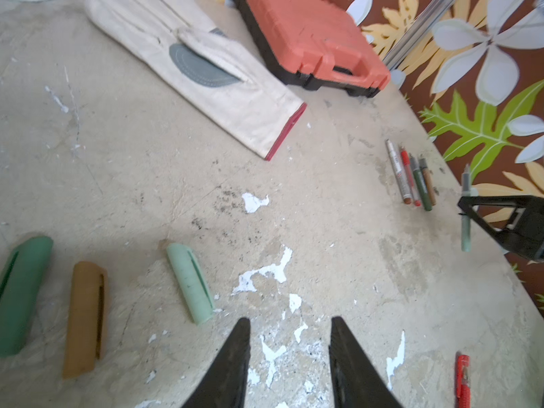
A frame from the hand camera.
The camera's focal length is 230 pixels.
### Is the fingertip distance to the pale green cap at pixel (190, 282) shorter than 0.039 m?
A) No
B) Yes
A

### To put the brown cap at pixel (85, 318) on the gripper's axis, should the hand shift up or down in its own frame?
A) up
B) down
B

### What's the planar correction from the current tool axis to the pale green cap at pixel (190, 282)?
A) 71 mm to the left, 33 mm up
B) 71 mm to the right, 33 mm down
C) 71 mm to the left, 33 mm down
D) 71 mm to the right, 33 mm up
C

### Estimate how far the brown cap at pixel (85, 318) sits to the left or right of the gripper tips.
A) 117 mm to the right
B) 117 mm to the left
B

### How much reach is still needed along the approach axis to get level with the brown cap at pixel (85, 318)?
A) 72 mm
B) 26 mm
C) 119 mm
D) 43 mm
B

